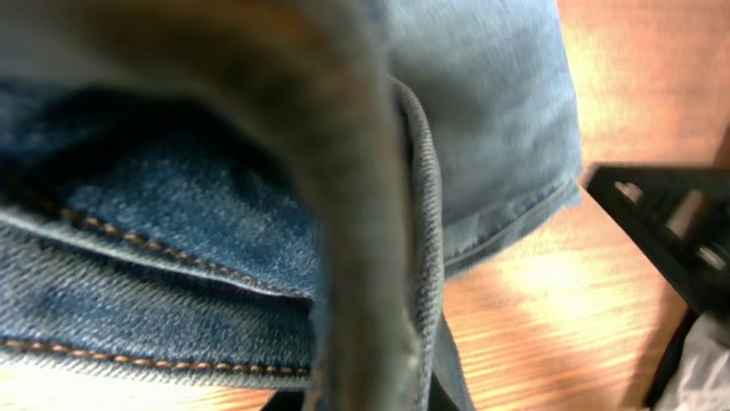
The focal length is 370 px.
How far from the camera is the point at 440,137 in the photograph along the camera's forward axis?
0.800 ft

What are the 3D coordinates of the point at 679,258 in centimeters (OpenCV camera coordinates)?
(14.2, 2.4, 16.6)

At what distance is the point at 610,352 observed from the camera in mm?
387

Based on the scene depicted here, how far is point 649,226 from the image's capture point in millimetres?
175

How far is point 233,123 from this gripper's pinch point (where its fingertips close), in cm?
15.1

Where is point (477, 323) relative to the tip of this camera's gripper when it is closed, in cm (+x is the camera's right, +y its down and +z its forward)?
(9.8, 6.9, 22.8)

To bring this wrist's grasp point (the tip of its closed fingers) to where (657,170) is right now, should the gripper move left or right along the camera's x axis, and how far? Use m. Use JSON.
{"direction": "right", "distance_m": 0.138}

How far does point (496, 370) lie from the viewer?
1.145 ft

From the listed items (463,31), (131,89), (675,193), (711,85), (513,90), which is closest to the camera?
(675,193)

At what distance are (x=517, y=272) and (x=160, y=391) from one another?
0.292 metres

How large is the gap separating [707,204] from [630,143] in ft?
0.561

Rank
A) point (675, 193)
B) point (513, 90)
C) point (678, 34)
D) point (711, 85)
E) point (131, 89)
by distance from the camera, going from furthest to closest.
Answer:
point (711, 85) → point (678, 34) → point (513, 90) → point (131, 89) → point (675, 193)

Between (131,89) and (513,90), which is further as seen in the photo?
(513,90)

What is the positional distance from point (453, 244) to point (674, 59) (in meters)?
0.239

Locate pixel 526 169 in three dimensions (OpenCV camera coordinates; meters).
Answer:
(0.119, -0.027, 0.275)

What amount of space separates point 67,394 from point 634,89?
0.470 metres

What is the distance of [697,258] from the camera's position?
0.535 ft

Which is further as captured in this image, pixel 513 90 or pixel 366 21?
pixel 513 90

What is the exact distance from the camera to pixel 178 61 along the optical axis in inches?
7.48

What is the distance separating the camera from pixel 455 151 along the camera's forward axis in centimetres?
25.1

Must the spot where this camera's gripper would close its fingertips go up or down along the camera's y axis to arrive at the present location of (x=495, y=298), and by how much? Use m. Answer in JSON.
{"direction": "down", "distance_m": 0.046}

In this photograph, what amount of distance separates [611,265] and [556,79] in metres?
0.196

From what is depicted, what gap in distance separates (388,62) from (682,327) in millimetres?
437

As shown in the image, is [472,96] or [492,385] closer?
[472,96]

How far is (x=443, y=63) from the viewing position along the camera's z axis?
23.3 cm

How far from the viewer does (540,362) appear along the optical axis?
0.362 m

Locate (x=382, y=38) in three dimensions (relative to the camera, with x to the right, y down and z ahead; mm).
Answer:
(10, -99, 217)
